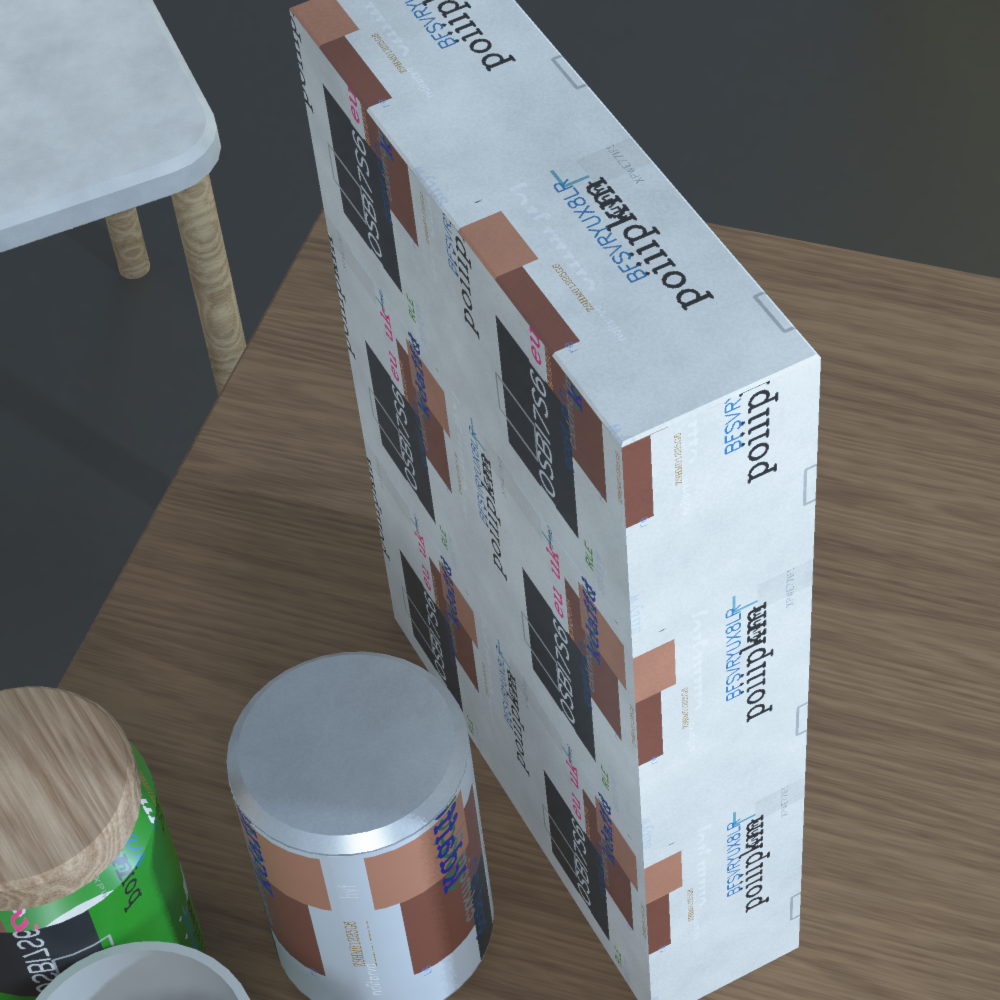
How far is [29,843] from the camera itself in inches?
29.15

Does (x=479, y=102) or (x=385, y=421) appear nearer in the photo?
(x=479, y=102)

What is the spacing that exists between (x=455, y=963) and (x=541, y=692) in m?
0.104

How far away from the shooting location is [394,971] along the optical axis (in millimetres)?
800

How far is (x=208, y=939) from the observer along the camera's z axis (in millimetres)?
851

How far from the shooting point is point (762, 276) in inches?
40.56

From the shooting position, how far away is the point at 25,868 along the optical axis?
2.412 ft

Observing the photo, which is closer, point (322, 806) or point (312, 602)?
point (322, 806)

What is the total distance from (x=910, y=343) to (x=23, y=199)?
2.673 ft

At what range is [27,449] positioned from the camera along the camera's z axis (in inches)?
83.85

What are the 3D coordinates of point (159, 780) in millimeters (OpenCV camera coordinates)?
(-120, 99, 894)

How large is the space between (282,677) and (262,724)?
1.8cm

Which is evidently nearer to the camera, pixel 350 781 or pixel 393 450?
pixel 350 781

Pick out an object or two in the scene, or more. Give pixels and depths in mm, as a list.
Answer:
- can (364, 828): 745 mm

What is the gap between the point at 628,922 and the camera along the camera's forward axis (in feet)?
2.597

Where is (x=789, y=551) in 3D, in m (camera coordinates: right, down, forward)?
(0.076, 0.014, 0.665)

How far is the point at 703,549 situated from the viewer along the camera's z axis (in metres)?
0.645

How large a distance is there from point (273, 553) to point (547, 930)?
7.69 inches
